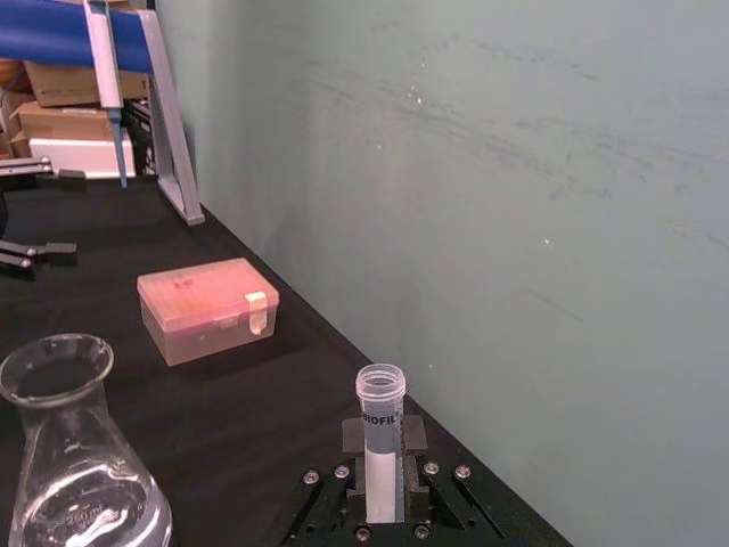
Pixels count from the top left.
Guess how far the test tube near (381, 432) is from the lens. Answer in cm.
14.8
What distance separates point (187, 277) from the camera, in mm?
446
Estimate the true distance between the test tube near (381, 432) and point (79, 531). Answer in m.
0.178
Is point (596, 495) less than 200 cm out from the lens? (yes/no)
yes
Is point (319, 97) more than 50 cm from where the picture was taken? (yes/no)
yes
